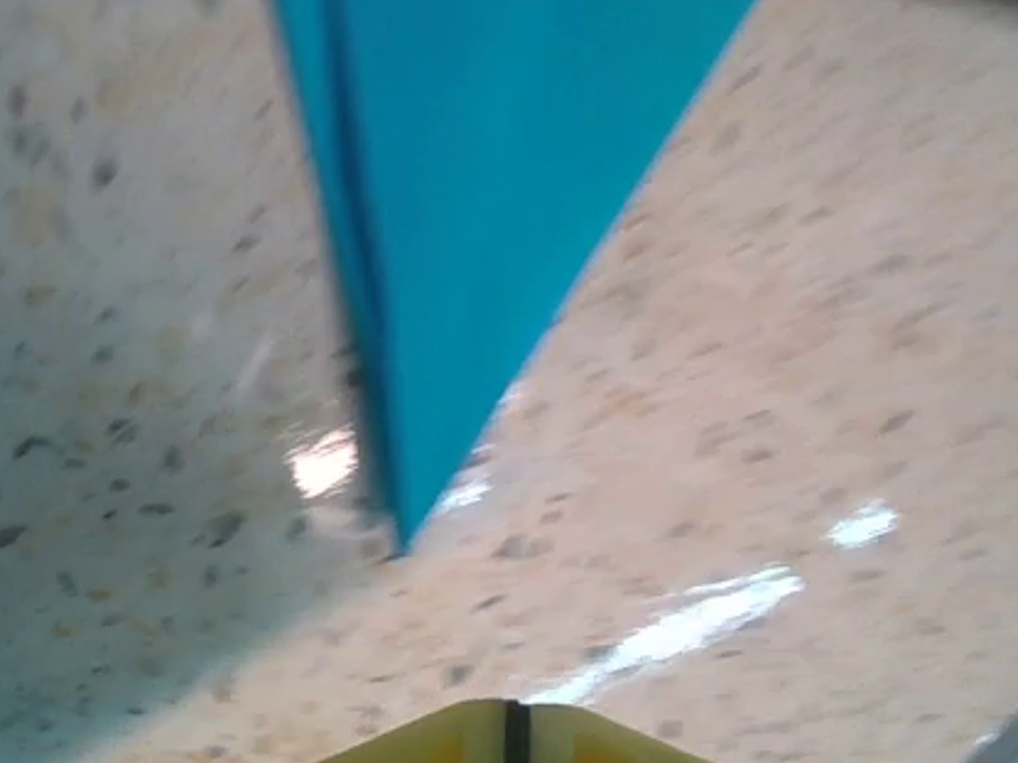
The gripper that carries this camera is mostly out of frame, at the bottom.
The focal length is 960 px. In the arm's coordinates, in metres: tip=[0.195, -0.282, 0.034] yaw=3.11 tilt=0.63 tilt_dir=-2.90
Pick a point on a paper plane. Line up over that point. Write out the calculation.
Paper plane: pixel (482, 106)
Spot straight below the gripper: (385, 624)
Error right in the picture ≈ 0.014 m
Error up in the picture ≈ 0.059 m
Picture right, in the arm's axes = (cos(yaw), sin(yaw)) = (cos(3.11), sin(3.11)) = (-1.000, 0.032)
Picture up, in the arm's axes = (-sin(yaw), cos(yaw)) = (-0.032, -1.000)
Move = error right · picture right + error up · picture up = 0.014 · (-1.000, 0.032) + 0.059 · (-0.032, -1.000) = (-0.016, -0.059) m
New position = tip + move = (0.195, -0.282) + (-0.016, -0.059) = (0.179, -0.341) m
Distance to move = √((-0.016)² + (-0.059)²) = 0.061 m
Lined up before moving (within 0.02 m)? 0.061 ≥ 0.02, so no
